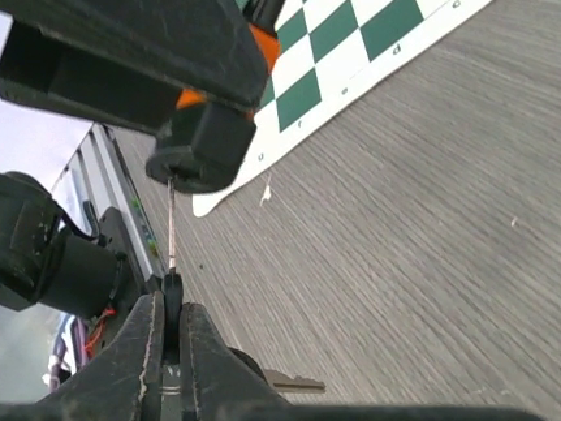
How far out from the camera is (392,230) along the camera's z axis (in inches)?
11.42

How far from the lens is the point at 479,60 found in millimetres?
300

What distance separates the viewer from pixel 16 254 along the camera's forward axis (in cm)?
36.9

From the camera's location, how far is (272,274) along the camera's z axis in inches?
13.29

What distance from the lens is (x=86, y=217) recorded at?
0.585 metres

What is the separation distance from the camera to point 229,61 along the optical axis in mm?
146

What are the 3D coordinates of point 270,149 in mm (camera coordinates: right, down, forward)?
(-9, -42, 396)

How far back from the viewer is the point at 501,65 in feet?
0.947

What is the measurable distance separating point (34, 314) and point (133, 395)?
566 millimetres

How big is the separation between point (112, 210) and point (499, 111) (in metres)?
0.359

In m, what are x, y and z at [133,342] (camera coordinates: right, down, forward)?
(-0.028, 0.025, 0.104)

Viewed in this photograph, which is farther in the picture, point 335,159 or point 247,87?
point 335,159

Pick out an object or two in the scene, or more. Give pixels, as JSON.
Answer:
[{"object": "key", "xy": [172, 232]}]

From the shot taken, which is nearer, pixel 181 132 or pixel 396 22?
pixel 181 132

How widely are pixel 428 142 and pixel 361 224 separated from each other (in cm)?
5.2

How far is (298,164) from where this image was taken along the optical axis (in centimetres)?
36.6

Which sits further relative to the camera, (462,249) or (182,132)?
(462,249)

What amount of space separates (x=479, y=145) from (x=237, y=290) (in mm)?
161
